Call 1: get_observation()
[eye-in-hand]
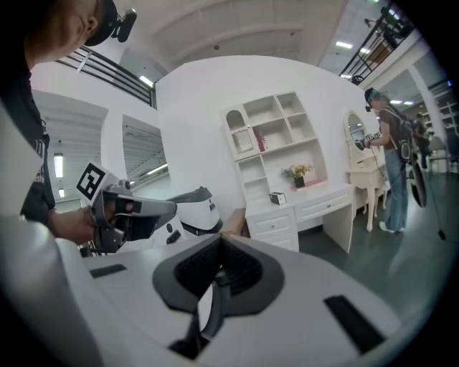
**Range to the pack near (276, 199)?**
0.877m

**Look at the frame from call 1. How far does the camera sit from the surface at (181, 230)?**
0.664m

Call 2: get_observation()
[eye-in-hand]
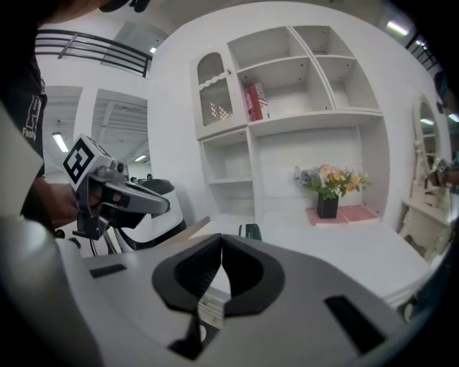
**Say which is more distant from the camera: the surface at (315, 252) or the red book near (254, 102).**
the red book near (254, 102)

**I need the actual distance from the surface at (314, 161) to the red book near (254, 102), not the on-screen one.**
0.493m

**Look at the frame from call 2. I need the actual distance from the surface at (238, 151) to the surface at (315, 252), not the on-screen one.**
0.713m

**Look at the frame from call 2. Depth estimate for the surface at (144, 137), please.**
2.938m

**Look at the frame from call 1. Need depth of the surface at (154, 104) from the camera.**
1.740m

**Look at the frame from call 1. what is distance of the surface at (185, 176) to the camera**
1.655m

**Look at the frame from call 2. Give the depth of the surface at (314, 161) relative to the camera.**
0.546m

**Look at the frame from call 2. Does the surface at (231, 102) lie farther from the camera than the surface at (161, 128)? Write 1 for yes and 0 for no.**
0

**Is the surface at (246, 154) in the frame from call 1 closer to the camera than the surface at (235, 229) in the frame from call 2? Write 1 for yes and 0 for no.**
0

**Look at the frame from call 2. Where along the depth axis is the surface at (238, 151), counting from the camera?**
0.761m

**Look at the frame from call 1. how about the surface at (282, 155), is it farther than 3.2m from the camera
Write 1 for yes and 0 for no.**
0

